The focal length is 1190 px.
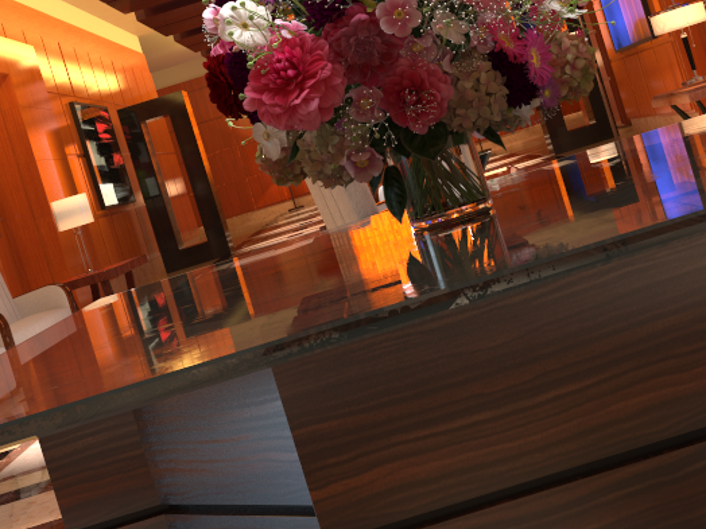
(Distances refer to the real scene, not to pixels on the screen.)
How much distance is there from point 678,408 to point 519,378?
18cm

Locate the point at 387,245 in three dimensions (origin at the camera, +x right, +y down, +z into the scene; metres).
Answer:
(0.05, -0.03, 1.84)

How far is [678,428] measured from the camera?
1.32 m

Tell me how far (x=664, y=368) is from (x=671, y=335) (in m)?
0.04

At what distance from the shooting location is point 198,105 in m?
28.8

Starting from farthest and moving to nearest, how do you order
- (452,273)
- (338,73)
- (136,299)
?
(136,299) > (338,73) > (452,273)

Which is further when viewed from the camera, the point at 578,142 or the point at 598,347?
the point at 578,142

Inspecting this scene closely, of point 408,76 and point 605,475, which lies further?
point 408,76

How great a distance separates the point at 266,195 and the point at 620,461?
1095 inches

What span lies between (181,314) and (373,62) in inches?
18.1

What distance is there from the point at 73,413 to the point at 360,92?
2.47 ft

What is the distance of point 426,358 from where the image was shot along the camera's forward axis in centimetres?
131

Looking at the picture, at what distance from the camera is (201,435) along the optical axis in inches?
64.0

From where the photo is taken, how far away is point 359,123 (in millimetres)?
1854

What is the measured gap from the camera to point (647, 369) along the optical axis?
131cm

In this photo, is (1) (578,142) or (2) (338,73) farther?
(1) (578,142)

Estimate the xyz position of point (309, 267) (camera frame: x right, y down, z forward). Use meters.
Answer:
(-0.07, 0.00, 1.88)

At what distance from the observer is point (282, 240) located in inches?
671

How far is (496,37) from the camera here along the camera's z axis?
1.76 metres

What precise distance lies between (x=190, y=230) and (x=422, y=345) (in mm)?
20573

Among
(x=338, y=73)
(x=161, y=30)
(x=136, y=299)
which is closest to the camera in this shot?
(x=338, y=73)

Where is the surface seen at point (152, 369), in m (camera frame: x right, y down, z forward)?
(-0.20, 0.11, 1.24)

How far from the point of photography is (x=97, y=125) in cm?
1632
